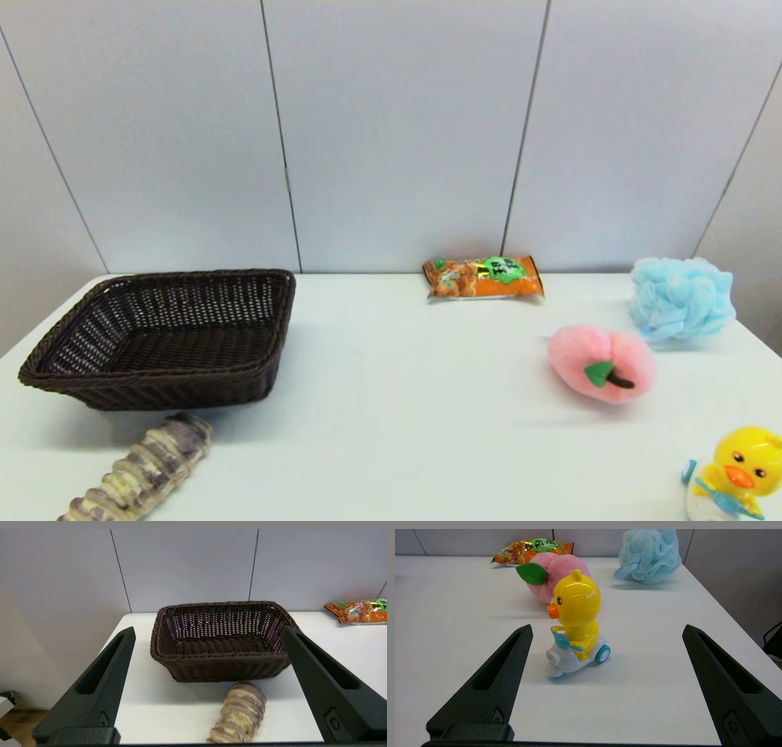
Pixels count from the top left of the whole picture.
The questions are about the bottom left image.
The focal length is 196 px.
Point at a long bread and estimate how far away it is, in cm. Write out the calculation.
Position in the image: (240, 714)
Edges: (221, 709), (259, 727)
Size in the image = sqrt((259 - 221)^2 + (727 - 709)^2) = 42 px
Real size ≈ 6.7 cm
Depth = focal length * real size / size in the image = 196 * 6.7 / 42 = 31.3 cm
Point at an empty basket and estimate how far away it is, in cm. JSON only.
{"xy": [224, 668], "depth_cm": 37.5}
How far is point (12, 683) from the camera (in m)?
0.950
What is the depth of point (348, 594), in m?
0.622
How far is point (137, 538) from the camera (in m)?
0.534
